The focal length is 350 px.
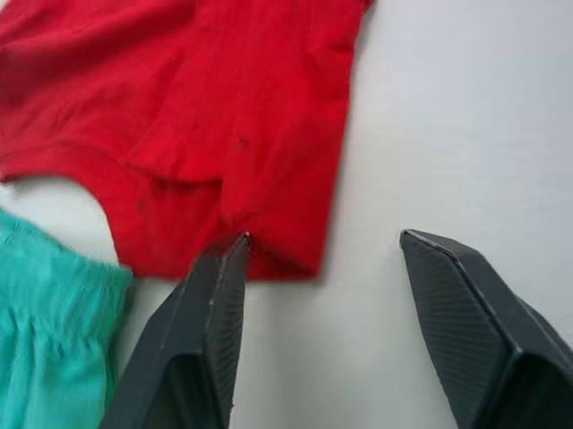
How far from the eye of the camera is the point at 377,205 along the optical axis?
0.108 m

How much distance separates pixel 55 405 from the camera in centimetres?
10.2

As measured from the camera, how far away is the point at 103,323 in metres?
0.110

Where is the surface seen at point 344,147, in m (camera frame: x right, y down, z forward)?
(0.018, -0.021, 0.112)

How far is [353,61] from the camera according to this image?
0.410 ft

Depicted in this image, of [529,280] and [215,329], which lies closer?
[215,329]

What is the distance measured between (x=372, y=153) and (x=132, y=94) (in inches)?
4.20

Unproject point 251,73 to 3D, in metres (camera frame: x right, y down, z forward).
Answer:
(-0.012, -0.047, 0.119)

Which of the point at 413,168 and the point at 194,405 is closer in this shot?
the point at 194,405

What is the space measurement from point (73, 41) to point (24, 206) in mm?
85

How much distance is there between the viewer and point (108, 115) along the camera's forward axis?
0.507 feet

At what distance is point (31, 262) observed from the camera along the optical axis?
0.120 meters

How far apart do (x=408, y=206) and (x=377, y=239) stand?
1.3 centimetres

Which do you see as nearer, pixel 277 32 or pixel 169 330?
pixel 169 330

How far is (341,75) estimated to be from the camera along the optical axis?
110 millimetres

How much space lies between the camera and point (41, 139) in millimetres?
168

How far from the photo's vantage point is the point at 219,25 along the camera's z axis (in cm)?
14.1

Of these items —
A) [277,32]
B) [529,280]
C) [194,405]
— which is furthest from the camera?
[277,32]

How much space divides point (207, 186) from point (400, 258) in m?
0.066

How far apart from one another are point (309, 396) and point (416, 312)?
0.119ft

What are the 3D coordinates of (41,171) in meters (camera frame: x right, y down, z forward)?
(-0.114, -0.020, 0.163)

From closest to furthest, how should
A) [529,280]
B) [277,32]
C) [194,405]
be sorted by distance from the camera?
[194,405]
[529,280]
[277,32]

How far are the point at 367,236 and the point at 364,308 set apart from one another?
21 millimetres
